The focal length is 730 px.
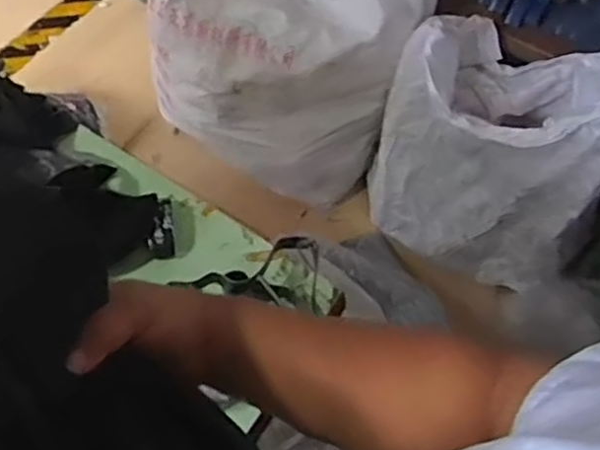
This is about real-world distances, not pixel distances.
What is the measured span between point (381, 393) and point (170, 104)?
56.67 inches

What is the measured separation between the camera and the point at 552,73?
1.544 m

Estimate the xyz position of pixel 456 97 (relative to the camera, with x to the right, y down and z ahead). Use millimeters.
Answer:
(350, -285, 1627)

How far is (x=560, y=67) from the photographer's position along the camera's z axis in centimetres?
151.6

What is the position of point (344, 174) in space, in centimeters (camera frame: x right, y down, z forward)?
(11.3, -13.0, 187.0)

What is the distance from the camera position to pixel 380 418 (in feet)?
1.554

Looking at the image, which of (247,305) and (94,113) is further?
(94,113)

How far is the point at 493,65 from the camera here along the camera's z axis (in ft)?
5.429

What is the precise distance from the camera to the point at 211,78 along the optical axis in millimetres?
1625

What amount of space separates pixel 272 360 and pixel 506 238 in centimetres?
132.0

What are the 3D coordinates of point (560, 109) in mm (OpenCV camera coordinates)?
(559, -249, 1573)

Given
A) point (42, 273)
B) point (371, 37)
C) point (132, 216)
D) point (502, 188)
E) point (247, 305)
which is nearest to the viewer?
point (42, 273)

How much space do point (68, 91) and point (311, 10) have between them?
0.833 m

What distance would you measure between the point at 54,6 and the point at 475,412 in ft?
6.915

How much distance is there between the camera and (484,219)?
1700mm

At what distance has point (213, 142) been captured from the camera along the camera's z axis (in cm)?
182.1

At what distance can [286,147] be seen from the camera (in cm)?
180.3

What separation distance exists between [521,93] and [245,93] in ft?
2.029

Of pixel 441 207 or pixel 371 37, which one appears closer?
pixel 371 37

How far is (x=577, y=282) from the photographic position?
1653 mm

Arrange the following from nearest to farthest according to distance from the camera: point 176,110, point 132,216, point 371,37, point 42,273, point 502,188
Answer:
point 42,273, point 132,216, point 371,37, point 502,188, point 176,110

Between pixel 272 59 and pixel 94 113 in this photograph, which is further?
pixel 94 113

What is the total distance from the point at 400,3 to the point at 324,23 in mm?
161
